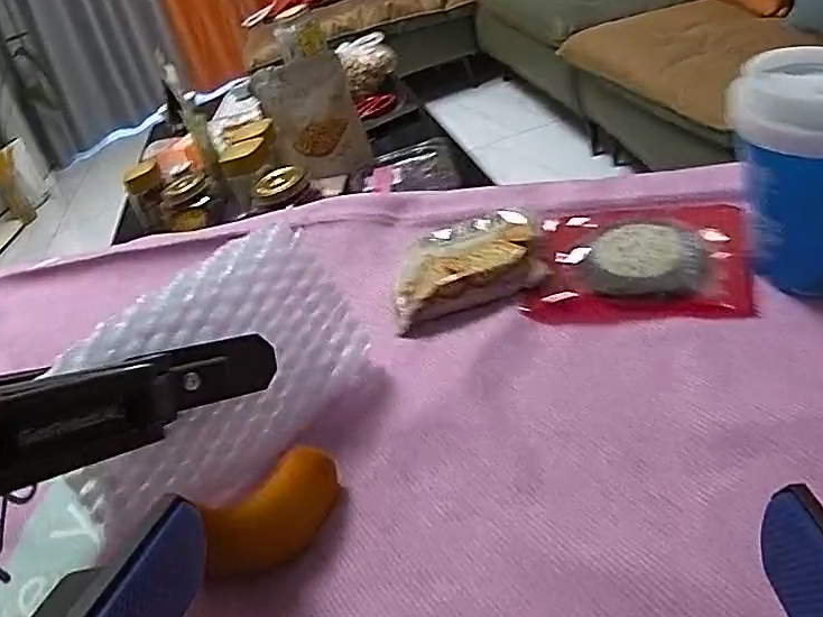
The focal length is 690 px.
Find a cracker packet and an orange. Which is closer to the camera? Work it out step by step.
Cracker packet: at (470, 268), depth ~ 26.0 cm
Orange: at (274, 526), depth ~ 18.3 cm
Compare the depths: 18.3 < 26.0
Answer: orange
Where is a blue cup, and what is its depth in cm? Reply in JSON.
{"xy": [817, 173], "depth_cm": 19.5}
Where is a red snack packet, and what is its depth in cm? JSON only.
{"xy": [638, 263], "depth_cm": 25.2}
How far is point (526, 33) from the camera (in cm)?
183.8
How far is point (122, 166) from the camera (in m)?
2.992
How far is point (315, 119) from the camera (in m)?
1.065
